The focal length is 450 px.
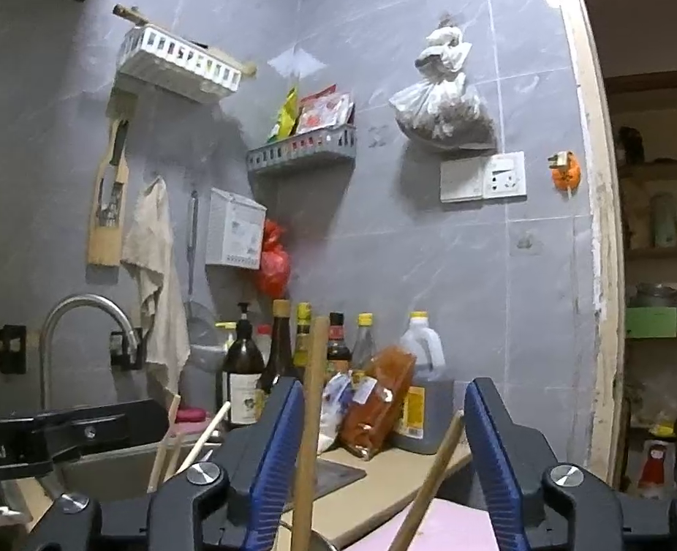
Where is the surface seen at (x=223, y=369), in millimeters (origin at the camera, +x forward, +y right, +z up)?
(876, -234, -189)

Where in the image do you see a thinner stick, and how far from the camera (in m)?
(405, 538), 0.127 m

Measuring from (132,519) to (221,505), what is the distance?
20mm

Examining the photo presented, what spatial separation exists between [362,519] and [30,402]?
0.577 meters

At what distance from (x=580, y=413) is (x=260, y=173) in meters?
0.887

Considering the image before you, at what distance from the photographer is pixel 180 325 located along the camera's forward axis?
82.6 centimetres

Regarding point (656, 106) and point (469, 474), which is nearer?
point (469, 474)

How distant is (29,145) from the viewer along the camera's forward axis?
0.639 metres

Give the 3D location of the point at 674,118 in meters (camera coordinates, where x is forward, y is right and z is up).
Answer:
(1.577, 1.554, 0.745)

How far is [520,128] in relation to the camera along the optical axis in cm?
76.9

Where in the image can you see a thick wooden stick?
(308, 487)

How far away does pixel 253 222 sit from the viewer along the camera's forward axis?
0.977 m

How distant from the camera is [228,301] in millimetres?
998

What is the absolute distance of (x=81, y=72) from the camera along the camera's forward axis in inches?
27.82

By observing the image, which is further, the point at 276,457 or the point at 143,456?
the point at 143,456

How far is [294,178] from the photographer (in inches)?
43.66

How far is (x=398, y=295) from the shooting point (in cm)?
90.0

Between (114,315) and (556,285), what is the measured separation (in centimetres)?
70.4

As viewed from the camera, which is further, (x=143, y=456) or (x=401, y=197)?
(x=401, y=197)
